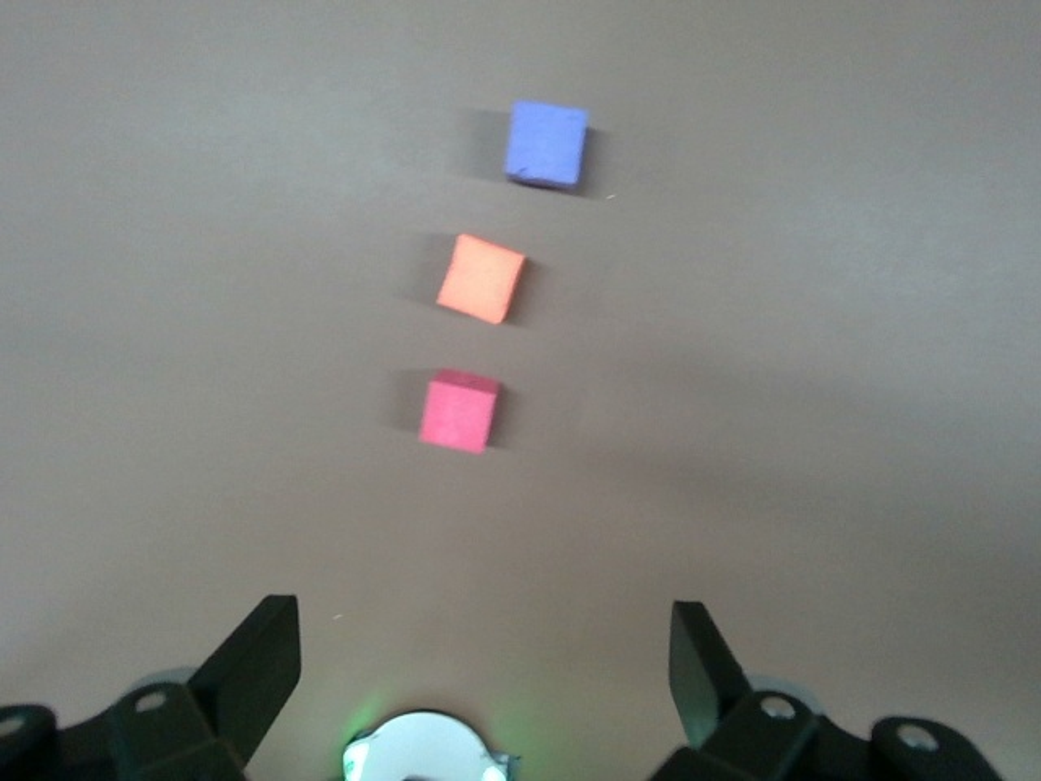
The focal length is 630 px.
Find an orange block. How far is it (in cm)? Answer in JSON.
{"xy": [480, 280], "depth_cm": 55.4}
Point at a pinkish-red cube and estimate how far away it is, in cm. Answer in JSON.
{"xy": [457, 412], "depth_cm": 58.2}
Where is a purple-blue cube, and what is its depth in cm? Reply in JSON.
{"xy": [547, 142], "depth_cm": 52.6}
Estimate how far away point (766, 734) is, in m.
0.099
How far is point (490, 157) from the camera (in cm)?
58.4
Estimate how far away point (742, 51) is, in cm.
55.7
